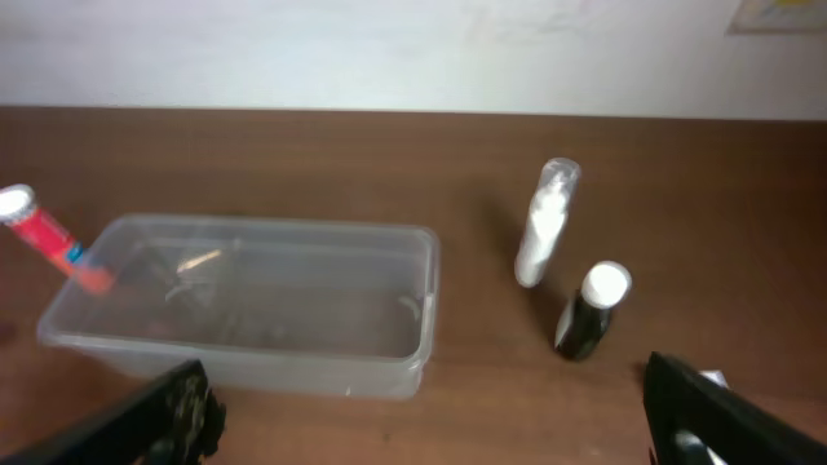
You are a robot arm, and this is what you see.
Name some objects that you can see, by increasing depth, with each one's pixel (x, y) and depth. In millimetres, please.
1. black bottle white cap: [606, 283], 324 mm
2. clear plastic bottle: [558, 180], 371 mm
3. clear plastic container: [336, 309], 447 mm

